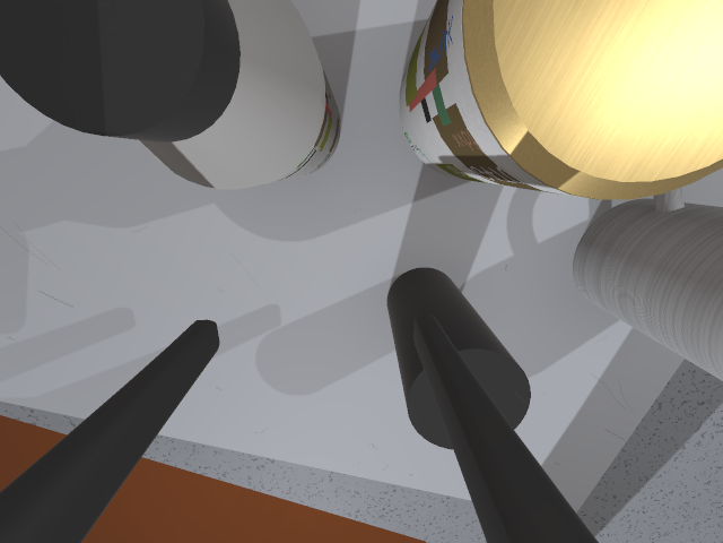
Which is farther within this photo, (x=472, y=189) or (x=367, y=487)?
(x=367, y=487)

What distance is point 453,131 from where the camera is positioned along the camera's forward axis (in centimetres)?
8.8

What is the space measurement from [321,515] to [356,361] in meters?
1.323

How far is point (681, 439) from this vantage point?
230 mm

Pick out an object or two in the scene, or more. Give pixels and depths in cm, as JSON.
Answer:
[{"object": "can", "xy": [568, 94], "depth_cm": 6.1}, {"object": "bottle", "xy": [180, 82], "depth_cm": 4.3}, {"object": "cylinder", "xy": [468, 339], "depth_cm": 11.0}, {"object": "mug", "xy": [660, 273], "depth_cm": 13.3}]

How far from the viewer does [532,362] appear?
0.681 feet

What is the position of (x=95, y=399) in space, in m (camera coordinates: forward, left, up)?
(0.215, 0.178, -0.086)

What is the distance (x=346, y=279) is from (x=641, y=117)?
0.479 ft

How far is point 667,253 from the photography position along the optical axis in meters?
0.133

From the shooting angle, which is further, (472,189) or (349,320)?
(349,320)

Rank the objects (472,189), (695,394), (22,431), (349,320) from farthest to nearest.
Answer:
(22,431) > (695,394) > (349,320) > (472,189)

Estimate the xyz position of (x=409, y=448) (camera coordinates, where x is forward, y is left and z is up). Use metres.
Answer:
(0.230, -0.034, -0.126)

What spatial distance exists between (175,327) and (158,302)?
0.71 inches

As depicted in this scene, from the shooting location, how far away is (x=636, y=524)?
258 millimetres

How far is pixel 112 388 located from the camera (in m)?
0.212

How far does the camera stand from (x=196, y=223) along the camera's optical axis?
17.8 centimetres

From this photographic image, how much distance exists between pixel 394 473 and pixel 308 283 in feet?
0.523

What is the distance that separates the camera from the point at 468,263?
0.186m
